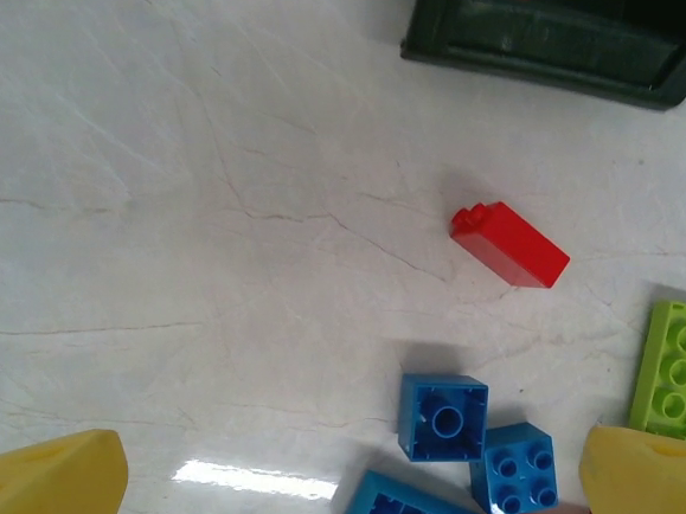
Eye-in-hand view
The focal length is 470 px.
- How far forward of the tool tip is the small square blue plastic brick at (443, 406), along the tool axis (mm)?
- The approach-axis offset between the TCP and the small square blue plastic brick at (443, 406) is 78mm.
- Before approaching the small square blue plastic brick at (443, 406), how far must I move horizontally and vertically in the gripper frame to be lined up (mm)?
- The sideways and vertical offset from the gripper's axis to the small square blue plastic brick at (443, 406) is 38mm right and 57mm down.
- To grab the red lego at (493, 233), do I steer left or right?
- To line up with the red lego at (493, 233), the gripper must shift right.
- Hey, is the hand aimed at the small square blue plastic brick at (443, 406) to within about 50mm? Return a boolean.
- False
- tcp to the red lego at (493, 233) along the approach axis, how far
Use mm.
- The axial distance from the jaws to the red lego at (493, 233) is 102mm.
